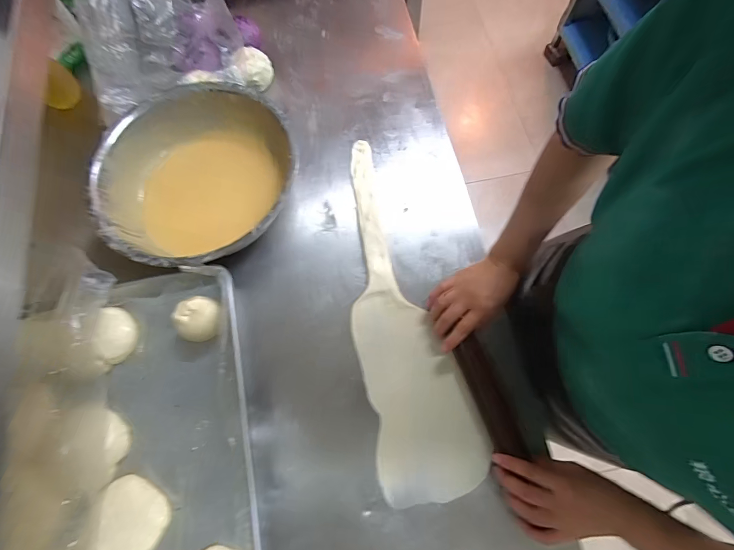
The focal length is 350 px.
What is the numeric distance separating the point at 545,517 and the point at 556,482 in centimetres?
4.1

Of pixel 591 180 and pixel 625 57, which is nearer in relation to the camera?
pixel 625 57

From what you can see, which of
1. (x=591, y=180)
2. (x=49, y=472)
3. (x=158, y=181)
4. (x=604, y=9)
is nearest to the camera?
(x=591, y=180)

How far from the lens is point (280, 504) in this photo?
474 mm

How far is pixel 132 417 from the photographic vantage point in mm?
509

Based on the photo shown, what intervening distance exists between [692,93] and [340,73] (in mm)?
653

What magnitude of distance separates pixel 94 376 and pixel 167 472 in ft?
0.586

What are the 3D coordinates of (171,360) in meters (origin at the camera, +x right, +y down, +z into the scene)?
(-0.297, 0.130, 0.527)

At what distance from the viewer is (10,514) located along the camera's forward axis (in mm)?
460

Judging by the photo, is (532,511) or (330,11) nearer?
(532,511)

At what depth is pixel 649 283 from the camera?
0.736 ft

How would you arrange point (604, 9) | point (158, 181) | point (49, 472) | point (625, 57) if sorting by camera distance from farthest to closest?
point (604, 9) > point (158, 181) > point (49, 472) > point (625, 57)

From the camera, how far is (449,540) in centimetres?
45.2

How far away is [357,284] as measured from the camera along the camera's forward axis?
0.564m

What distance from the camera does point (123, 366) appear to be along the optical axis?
1.729ft

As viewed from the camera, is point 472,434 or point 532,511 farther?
point 472,434

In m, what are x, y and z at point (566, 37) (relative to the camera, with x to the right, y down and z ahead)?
(0.970, -1.151, 1.677)

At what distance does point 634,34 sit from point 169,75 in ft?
2.386

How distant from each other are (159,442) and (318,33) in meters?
0.840

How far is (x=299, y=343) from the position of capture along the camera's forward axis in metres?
0.537

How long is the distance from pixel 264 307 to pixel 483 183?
4.388 feet

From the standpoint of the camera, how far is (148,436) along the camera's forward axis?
500mm

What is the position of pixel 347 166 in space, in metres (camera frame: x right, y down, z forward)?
(-0.036, -0.204, 0.646)
